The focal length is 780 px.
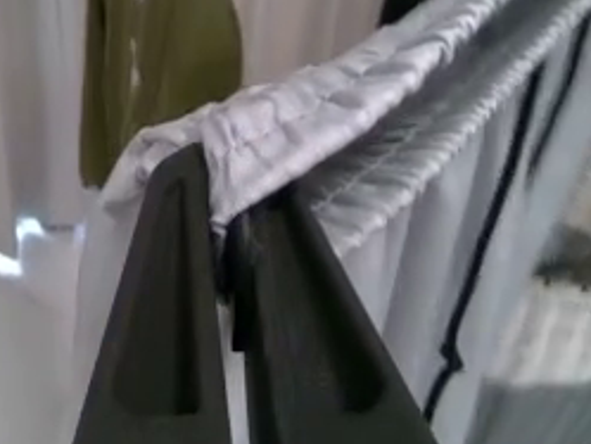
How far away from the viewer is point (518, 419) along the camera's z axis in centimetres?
98.5

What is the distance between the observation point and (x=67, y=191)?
1423mm

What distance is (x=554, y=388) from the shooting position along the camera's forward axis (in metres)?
0.95

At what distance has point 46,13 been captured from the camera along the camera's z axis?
1199 mm

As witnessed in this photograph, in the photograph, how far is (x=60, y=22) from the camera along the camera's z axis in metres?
1.21

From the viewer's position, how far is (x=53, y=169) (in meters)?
1.39
